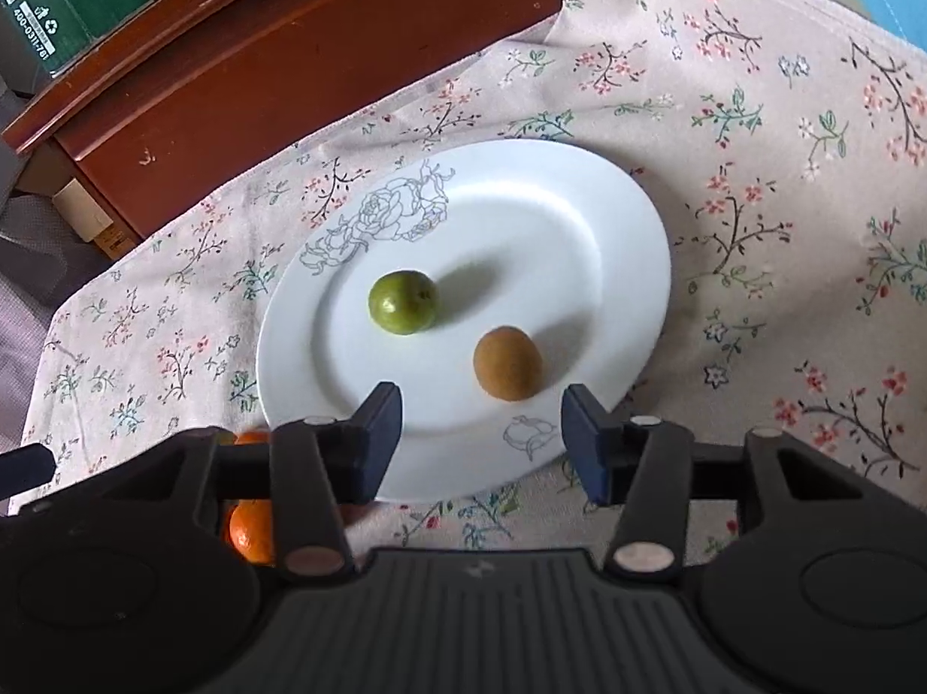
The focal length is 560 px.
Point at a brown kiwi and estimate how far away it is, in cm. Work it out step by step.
Pixel: (507, 363)
Edge pixels: (491, 331), (525, 399)
Size in the image = sqrt((525 - 491)^2 + (399 - 331)^2) = 76 px
Real size: about 2.9 cm
Distance from the camera = focal length * real size / size in the image = 560 * 2.9 / 76 = 21.4 cm
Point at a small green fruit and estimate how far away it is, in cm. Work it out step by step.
Pixel: (404, 301)
Edge pixels: (368, 303), (438, 303)
Size in the image = 438 - 368 = 70 px
Real size: about 3.2 cm
Distance from the camera = focal length * real size / size in the image = 560 * 3.2 / 70 = 25.6 cm
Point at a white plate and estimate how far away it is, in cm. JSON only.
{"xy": [561, 209], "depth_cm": 26.9}
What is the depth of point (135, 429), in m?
0.287
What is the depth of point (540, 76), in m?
0.349
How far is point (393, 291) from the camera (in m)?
0.242
